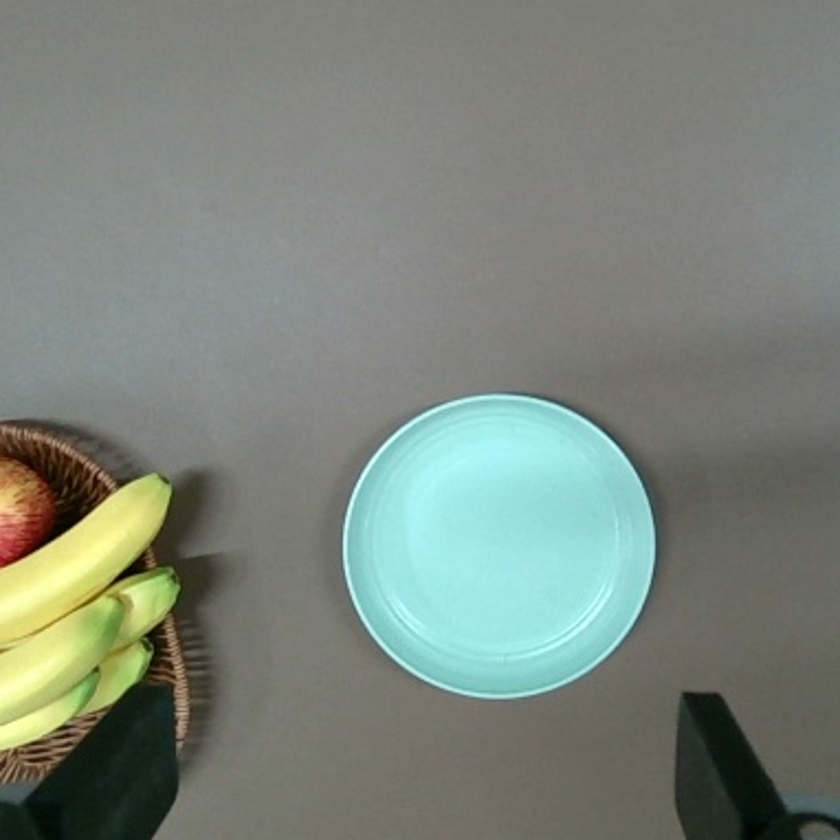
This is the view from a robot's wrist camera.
Side to side, the width of the pale mint-green plate is about 20 cm.
The brown wicker basket is at a depth of 53 cm.
The image puts the pale mint-green plate at a depth of 56 cm.
